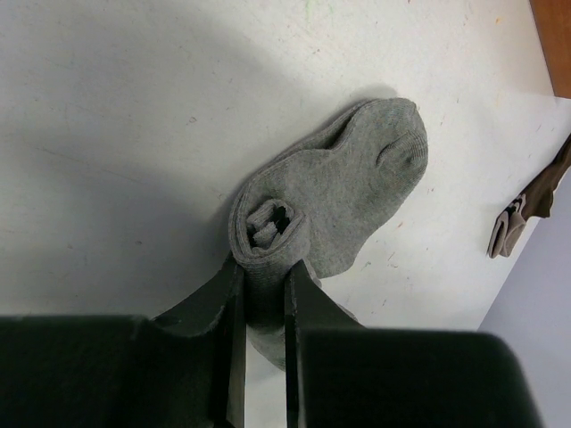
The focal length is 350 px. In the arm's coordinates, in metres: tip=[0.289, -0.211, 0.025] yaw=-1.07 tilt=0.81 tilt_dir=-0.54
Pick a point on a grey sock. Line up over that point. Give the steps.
Grey sock: at (314, 204)
Going straight down, the gripper lands at: (244, 239)
Offset right in the picture ≈ 0.034 m
Offset up in the picture ≈ 0.011 m
Picture right, in the arm's axes = (cos(yaw), sin(yaw)) = (cos(-1.07), sin(-1.07)) = (0.480, -0.877)
Picture up, in the arm's axes = (-sin(yaw), cos(yaw)) = (0.877, 0.480)
Move = offset right × picture right + offset up × picture up = 0.034 × (0.480, -0.877) + 0.011 × (0.877, 0.480) = (0.026, -0.025) m
New position = tip + move = (0.289, -0.211) + (0.026, -0.025) = (0.315, -0.236) m
Distance to move = √(0.026² + (-0.025)²) = 0.036 m
Lined up before moving (within 0.02 m)? 0.036 ≥ 0.02, so no
